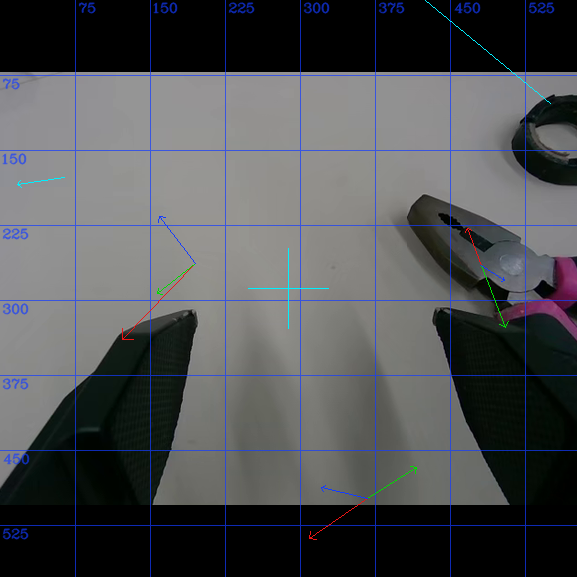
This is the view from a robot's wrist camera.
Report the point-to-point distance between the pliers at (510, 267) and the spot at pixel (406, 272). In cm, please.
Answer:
3.9 centimetres.
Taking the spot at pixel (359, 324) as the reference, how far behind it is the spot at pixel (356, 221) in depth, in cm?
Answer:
2.4 centimetres.
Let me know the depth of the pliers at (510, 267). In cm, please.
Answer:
13.5 centimetres.
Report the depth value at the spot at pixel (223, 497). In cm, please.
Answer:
12.4 centimetres.
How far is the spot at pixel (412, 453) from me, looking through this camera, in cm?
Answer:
12.2 centimetres.
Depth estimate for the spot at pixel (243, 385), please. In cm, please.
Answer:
14.2 centimetres.
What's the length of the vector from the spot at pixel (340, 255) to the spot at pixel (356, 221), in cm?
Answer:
2.0 centimetres.
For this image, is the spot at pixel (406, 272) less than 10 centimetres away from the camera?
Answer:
No.
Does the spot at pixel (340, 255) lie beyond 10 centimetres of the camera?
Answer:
Yes.
